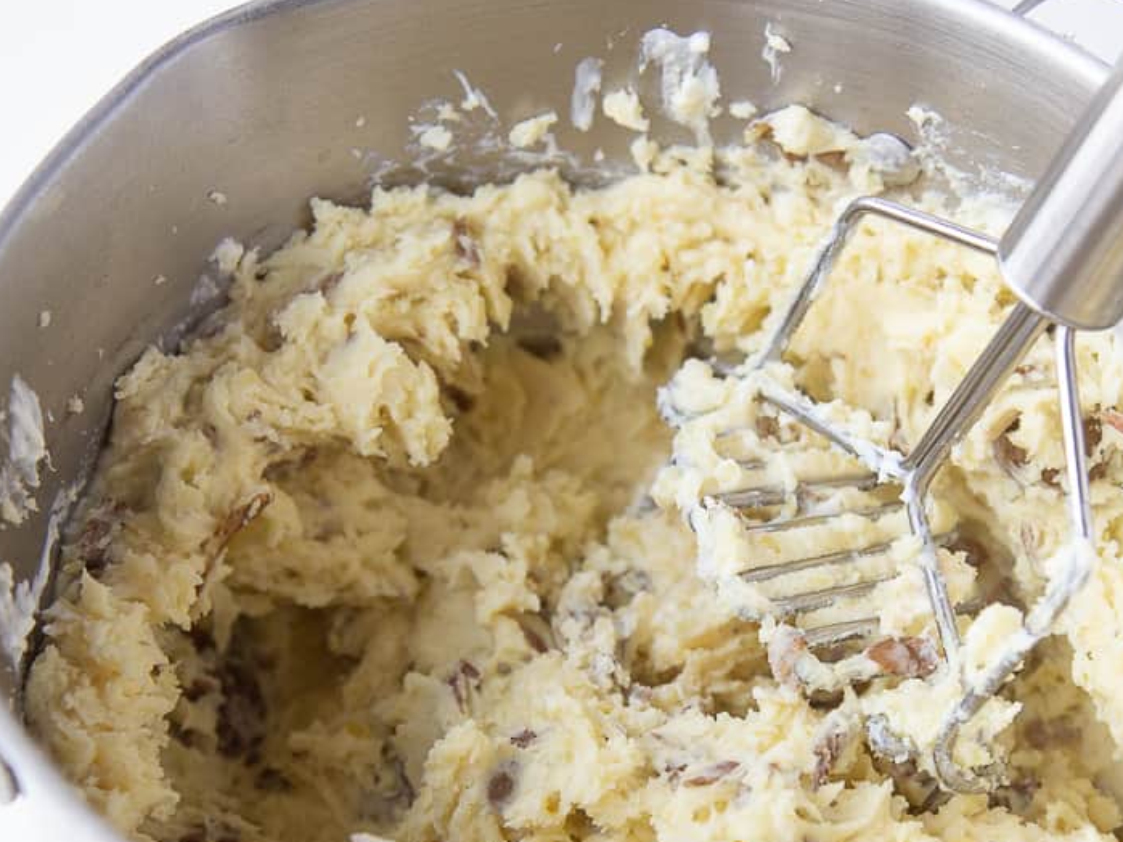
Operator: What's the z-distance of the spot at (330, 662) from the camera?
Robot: 50.4cm
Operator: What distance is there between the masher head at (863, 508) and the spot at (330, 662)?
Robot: 11.9cm
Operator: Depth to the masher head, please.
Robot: 47.3cm
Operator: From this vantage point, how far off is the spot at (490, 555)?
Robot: 48.4cm
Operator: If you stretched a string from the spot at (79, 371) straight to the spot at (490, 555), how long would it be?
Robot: 9.0cm
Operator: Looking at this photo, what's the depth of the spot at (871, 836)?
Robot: 42.6cm
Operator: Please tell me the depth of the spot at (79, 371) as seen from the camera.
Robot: 45.0cm
